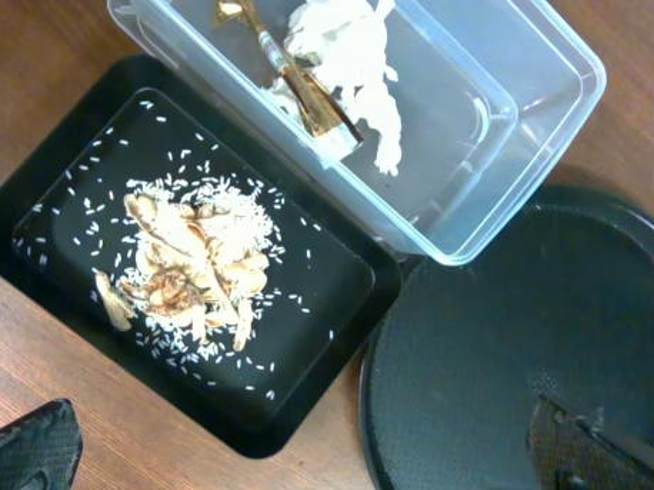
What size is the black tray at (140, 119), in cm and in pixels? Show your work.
Real size ≈ 28.0 cm
Edges: (44, 140), (335, 376)
Size in the image = √((335 - 44)² + (376 - 140)²) = 375 px
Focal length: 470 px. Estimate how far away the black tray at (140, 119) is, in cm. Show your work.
Depth = focal length × real size / size in the image = 470 × 28.0 / 375 = 35.1 cm
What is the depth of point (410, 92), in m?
0.404
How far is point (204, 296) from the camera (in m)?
0.366
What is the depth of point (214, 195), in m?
0.372
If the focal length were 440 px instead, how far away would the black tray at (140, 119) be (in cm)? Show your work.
Depth = focal length × real size / size in the image = 440 × 28.0 / 375 = 32.9 cm
